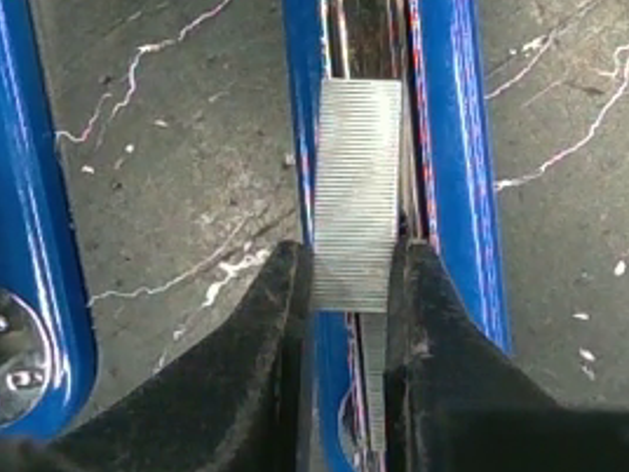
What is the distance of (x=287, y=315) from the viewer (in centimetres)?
11.4

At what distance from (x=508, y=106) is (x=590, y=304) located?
4.0 cm

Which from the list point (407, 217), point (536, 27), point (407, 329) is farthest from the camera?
point (536, 27)

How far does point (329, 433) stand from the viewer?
0.591ft

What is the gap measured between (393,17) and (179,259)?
69mm

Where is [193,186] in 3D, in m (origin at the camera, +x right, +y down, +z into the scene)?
(-0.022, -0.010, 0.195)

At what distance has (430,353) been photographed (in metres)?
0.099

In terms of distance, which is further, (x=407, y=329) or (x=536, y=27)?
(x=536, y=27)

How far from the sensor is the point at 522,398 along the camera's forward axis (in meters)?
0.090

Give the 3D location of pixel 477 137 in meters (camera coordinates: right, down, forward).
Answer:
(0.030, -0.018, 0.180)

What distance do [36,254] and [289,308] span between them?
90 millimetres

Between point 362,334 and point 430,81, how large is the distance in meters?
0.045

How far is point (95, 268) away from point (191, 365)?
0.344 ft

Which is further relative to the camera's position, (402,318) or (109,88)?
(109,88)

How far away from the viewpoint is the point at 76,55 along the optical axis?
193 millimetres

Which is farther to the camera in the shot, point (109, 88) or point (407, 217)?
point (109, 88)

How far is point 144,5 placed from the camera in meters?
0.189

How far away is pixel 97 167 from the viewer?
0.645 ft

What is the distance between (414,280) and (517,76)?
7.2 cm

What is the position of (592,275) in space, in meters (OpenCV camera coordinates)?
(0.052, 0.007, 0.188)

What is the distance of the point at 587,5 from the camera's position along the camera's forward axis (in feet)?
0.582

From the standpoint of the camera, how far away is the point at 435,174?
176 mm

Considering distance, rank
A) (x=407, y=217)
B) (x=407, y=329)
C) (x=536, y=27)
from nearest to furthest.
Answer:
(x=407, y=329)
(x=407, y=217)
(x=536, y=27)
